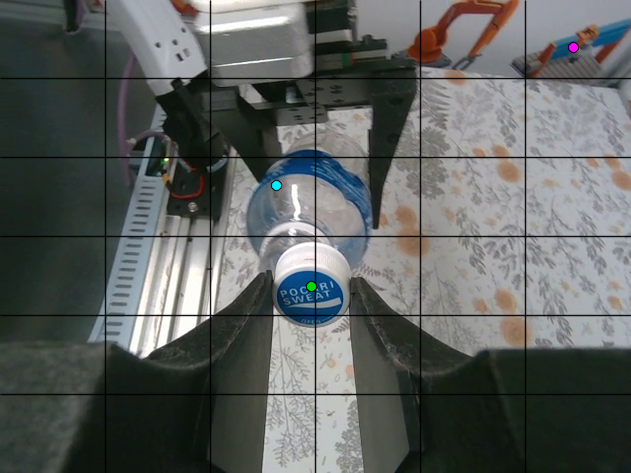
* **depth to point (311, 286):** 0.130 m
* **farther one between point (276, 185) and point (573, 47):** Point (573, 47)
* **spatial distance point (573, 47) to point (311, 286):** 0.886 m
